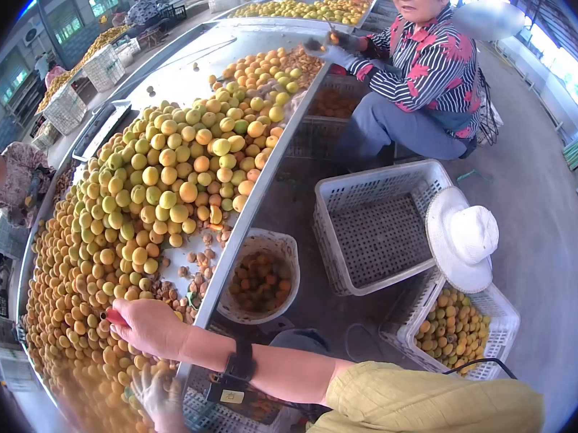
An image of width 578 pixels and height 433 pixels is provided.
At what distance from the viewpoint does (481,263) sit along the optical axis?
1.756ft

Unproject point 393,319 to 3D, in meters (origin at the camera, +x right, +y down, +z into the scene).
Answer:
(0.383, 0.379, 0.689)

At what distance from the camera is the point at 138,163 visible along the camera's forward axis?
43.6 cm

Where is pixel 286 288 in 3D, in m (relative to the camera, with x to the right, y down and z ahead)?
(-0.009, 0.245, 0.729)

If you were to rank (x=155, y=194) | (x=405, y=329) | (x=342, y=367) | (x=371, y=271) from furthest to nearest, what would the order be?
(x=371, y=271), (x=405, y=329), (x=155, y=194), (x=342, y=367)

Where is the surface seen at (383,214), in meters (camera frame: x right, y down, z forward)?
(0.417, -0.008, 0.925)

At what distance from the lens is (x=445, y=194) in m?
0.651

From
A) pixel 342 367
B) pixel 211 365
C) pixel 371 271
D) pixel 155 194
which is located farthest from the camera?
pixel 371 271

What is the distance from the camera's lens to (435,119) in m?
0.596

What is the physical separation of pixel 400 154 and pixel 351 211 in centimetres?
47.2

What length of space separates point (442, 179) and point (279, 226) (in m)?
0.705

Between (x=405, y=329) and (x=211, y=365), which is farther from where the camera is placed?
(x=405, y=329)

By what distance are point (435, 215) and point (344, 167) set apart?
0.438 meters

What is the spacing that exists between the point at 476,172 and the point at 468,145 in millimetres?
629

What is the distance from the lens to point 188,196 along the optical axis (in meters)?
0.460

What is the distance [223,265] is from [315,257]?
0.508m

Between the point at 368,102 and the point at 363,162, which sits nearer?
the point at 368,102

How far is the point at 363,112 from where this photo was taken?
0.591m

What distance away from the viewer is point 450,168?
39.24 inches

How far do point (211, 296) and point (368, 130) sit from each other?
628mm

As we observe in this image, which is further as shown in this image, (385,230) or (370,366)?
(385,230)

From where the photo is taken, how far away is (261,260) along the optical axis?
78.4 centimetres

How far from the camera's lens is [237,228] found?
0.430 m
